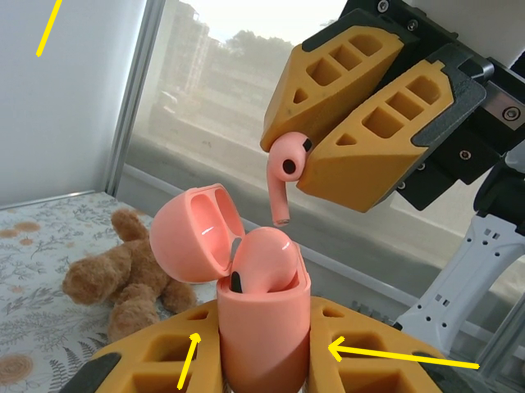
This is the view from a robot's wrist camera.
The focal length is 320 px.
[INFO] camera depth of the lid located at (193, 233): 3 inches.
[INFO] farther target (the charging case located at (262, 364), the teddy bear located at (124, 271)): The teddy bear.
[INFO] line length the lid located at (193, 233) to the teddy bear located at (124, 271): 17 inches.
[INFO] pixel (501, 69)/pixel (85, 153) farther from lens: Pixel (85, 153).
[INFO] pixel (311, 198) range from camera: 32 inches.
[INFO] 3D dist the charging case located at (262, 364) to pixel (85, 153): 36 inches.
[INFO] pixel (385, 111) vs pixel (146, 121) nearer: Pixel (385, 111).
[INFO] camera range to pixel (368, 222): 31 inches.
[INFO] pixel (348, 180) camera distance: 4 inches.
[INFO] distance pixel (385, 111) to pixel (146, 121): 36 inches.
